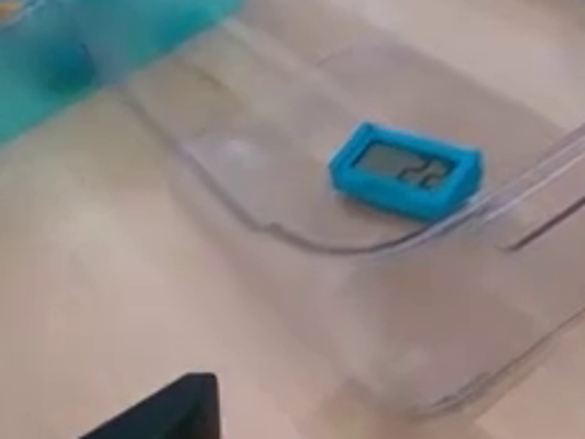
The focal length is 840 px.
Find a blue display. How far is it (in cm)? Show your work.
Pixel: (404, 169)
Opposite edges: (332, 155), (475, 192)
Size in the image = sqrt((475 - 332)**2 + (192 - 155)**2) = 148 px
True size ~ 6.9 cm
Distance = focal length * true size / size in the image = 840 * 6.9 / 148 = 39.2 cm
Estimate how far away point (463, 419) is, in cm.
30.5
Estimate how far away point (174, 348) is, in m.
0.356
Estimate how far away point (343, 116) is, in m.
0.438
